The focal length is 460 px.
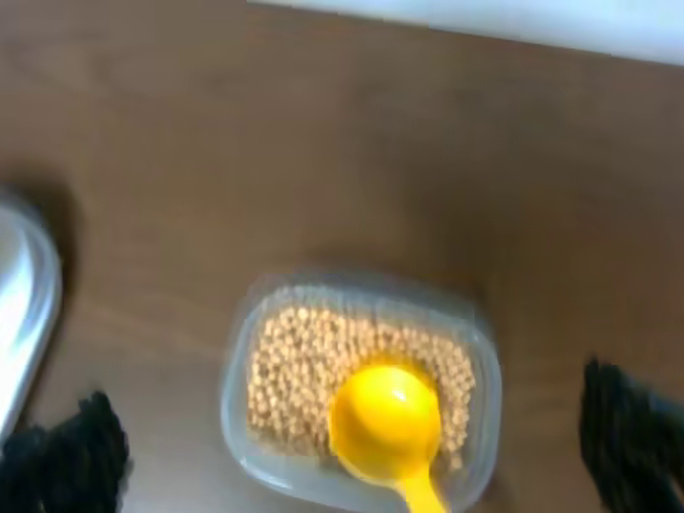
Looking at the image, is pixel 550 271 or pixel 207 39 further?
pixel 207 39

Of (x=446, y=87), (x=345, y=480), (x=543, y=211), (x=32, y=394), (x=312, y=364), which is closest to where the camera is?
(x=345, y=480)

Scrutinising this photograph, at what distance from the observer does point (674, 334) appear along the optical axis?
0.363 m

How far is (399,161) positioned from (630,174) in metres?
0.203

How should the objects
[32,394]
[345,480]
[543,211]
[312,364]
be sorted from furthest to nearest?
[543,211]
[32,394]
[312,364]
[345,480]

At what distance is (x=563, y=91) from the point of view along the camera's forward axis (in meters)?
0.430

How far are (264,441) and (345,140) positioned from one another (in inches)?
10.01

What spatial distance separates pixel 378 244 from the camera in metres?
0.377

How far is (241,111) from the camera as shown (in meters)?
0.412

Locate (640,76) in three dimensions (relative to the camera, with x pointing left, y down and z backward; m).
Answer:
(-0.282, -0.171, -0.438)

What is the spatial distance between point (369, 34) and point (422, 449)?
369 millimetres

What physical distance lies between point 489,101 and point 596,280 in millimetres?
182

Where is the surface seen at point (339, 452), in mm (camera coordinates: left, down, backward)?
(1, 110, -260)

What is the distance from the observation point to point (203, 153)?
39.7 centimetres

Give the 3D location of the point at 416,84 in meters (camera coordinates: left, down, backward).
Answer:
(-0.069, -0.159, -0.426)

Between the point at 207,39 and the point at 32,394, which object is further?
the point at 207,39

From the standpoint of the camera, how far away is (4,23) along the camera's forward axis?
434 millimetres

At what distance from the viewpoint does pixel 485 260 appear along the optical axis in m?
0.376

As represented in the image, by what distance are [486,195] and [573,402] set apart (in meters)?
0.174

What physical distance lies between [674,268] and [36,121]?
22.06 inches

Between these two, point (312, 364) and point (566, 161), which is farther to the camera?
point (566, 161)

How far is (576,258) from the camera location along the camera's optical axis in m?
0.380

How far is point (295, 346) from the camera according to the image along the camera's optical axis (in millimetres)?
295
